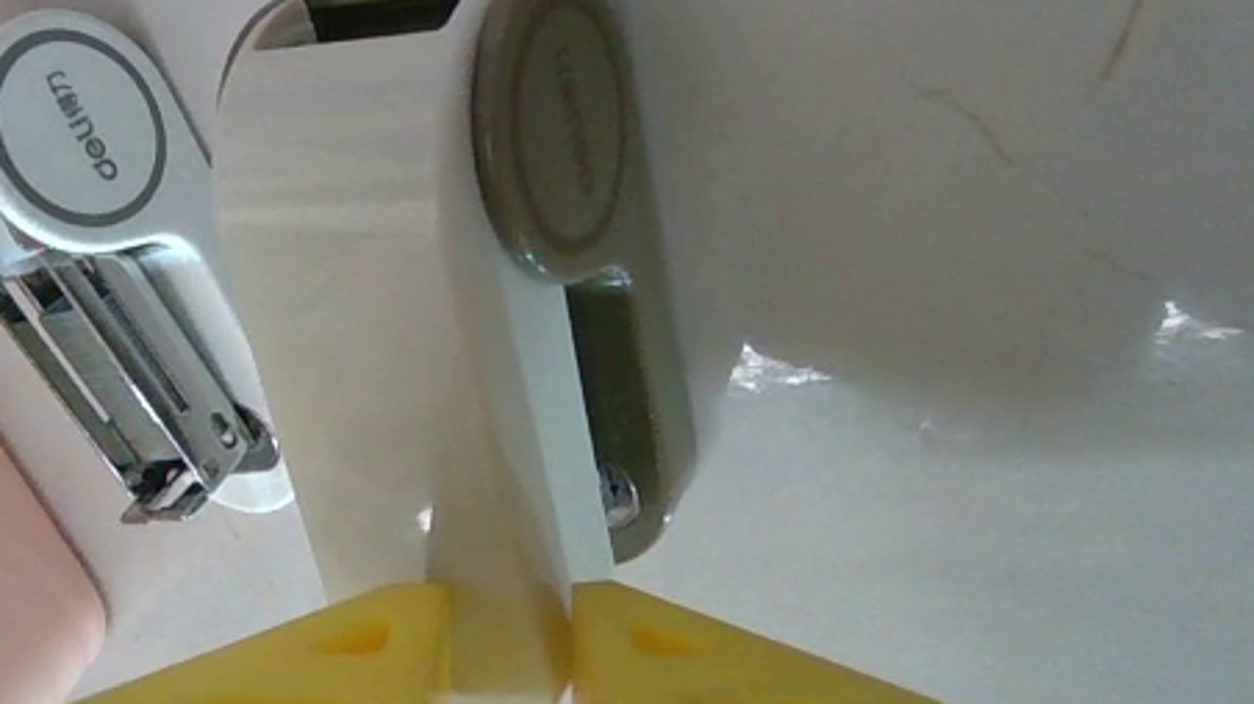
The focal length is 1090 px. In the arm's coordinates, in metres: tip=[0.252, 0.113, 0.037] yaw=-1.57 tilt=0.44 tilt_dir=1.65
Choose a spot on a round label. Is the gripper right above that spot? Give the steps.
Round label: pixel (76, 131)
Spot straight below the gripper: (515, 630)
Gap right in the picture ≈ -0.057 m
Gap up in the picture ≈ 0.030 m
Picture right, in the arm's axes = (cos(yaw), sin(yaw)) = (cos(-1.57), sin(-1.57)) = (0.001, -1.000)
Picture up, in the arm's axes = (-sin(yaw), cos(yaw)) = (1.000, 0.001)
Move = gap right * picture right + gap up * picture up = -0.057 * (0.001, -1.000) + 0.030 * (1.000, 0.001) = (0.030, 0.057) m
Target = tip + move = (0.252, 0.113) + (0.030, 0.057) = (0.282, 0.170) m
Distance to move = sqrt(0.030^2 + 0.057^2) = 0.064 m
Lined up (within 0.02 m)? 0.064 >= 0.02, so no
